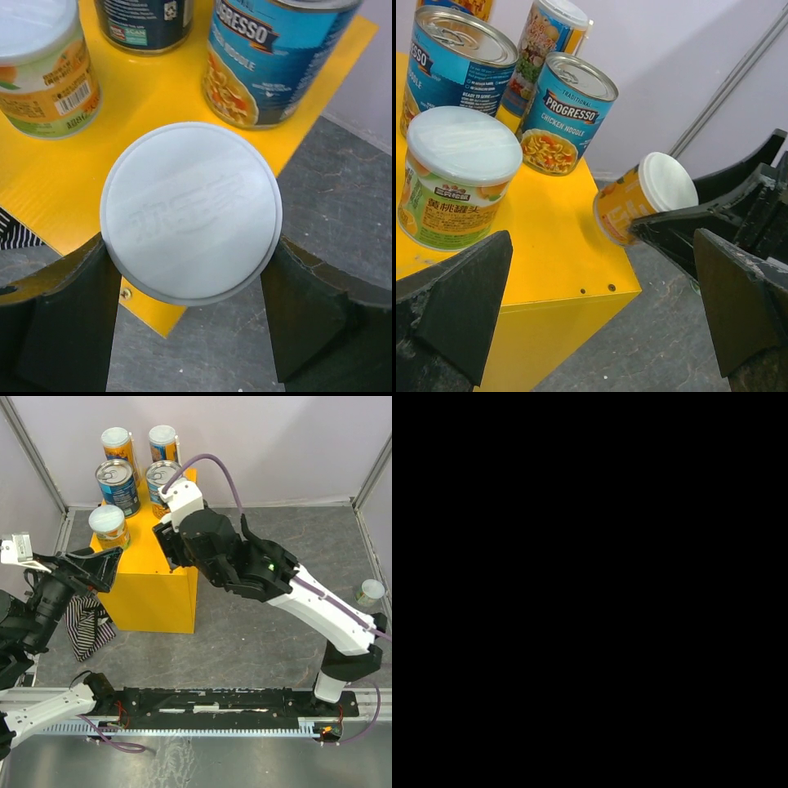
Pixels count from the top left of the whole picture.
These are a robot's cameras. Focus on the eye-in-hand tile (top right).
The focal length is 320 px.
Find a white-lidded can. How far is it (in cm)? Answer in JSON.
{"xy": [463, 176], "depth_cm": 19.9}
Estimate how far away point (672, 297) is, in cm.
84.2
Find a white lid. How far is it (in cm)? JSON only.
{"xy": [670, 181], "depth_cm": 27.1}
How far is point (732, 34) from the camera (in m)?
0.840
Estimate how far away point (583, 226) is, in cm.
34.4
